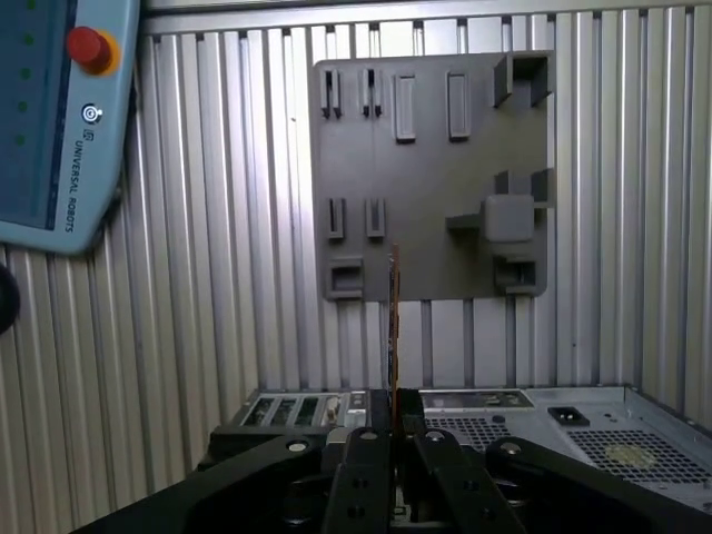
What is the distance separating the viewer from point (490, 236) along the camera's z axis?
26.2 centimetres

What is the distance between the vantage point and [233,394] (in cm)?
42.3

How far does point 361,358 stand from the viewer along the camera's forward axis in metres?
0.42

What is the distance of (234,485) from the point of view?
3.68 inches

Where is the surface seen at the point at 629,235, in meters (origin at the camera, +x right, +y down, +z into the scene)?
(0.250, -0.033, 0.400)

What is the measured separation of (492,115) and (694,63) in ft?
0.61

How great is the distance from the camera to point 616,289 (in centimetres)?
40.4

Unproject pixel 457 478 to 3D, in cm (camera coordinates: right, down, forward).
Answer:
(2.2, 4.5, 9.5)

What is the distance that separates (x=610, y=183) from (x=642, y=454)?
22.9 centimetres

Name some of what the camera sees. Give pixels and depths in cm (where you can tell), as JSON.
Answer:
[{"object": "plate", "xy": [434, 166], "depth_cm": 39.3}, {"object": "ram", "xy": [394, 323]}, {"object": "blue control tablet", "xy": [50, 124], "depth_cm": 37.4}]

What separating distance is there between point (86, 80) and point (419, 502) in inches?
16.24

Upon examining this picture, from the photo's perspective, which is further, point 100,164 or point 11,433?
point 11,433

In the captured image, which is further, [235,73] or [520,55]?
[235,73]

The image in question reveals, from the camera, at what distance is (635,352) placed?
40.8cm

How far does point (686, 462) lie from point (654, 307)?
0.491ft

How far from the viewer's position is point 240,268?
16.25 inches

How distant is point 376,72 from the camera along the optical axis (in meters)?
0.38
